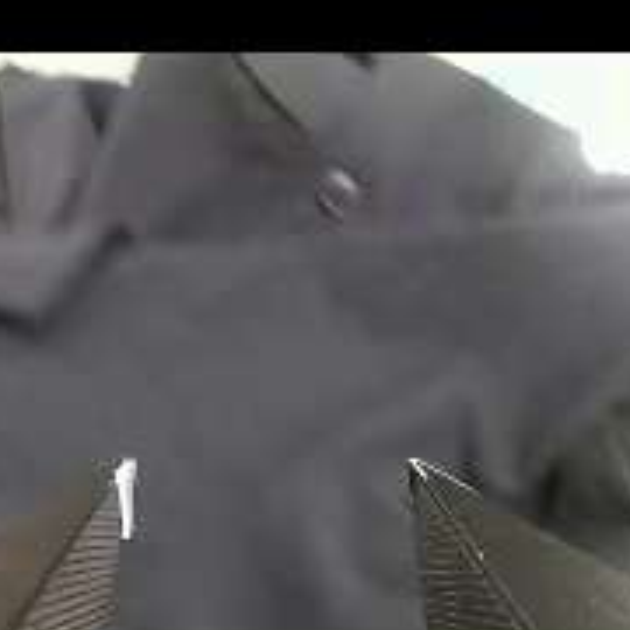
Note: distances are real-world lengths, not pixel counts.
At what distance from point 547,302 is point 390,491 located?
0.417ft

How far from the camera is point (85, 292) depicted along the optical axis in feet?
1.520

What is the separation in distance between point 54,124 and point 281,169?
165 mm

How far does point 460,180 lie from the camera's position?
45.9 cm

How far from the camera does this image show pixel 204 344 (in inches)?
17.16

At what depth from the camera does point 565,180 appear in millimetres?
452

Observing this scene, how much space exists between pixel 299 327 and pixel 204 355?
54 millimetres

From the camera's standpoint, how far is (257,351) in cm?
43.1

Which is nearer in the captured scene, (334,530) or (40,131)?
(334,530)

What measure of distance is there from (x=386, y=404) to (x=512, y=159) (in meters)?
0.157

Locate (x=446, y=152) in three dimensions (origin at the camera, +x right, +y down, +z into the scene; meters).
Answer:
(0.072, -0.090, 0.462)

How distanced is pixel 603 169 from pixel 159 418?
0.902 ft

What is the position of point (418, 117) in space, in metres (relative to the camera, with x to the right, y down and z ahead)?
(0.057, -0.110, 0.467)

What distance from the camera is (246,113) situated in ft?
1.588

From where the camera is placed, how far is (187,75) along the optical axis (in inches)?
19.39

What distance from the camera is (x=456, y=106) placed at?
46.8cm

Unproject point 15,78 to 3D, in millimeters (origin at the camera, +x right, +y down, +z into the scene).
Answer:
(-207, -163, 560)

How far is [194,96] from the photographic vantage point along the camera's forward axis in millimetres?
491

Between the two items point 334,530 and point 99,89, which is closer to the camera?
point 334,530

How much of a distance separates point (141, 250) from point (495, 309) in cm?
20.6
